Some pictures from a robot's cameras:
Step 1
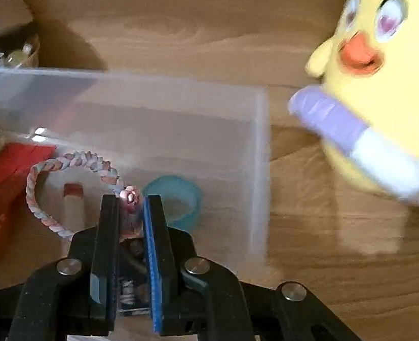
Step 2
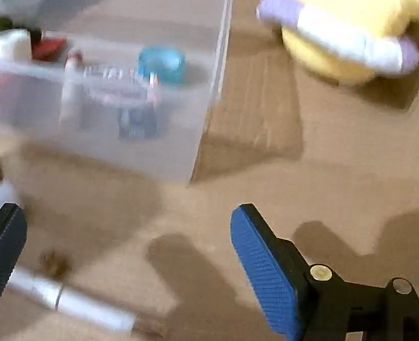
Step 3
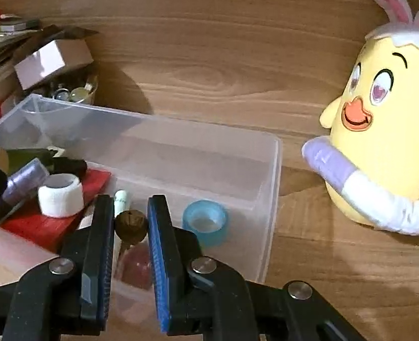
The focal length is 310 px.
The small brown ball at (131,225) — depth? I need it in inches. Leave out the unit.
4.8
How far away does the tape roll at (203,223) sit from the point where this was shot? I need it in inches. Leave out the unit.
10.2
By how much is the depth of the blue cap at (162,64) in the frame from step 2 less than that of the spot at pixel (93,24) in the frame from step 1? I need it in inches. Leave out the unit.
1.6
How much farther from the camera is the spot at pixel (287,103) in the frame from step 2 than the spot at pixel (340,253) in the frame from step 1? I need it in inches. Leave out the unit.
2.3
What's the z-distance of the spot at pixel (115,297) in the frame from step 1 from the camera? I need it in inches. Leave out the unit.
2.8
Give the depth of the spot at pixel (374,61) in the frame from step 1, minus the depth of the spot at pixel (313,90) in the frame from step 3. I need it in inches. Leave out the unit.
-7.2
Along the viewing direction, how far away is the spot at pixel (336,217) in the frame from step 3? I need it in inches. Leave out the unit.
11.6
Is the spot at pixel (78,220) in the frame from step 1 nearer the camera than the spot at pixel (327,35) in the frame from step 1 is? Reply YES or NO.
YES
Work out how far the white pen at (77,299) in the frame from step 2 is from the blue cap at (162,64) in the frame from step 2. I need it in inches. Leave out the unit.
7.4
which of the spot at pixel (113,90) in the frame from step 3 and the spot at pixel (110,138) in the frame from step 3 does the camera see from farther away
spot at pixel (113,90) in the frame from step 3
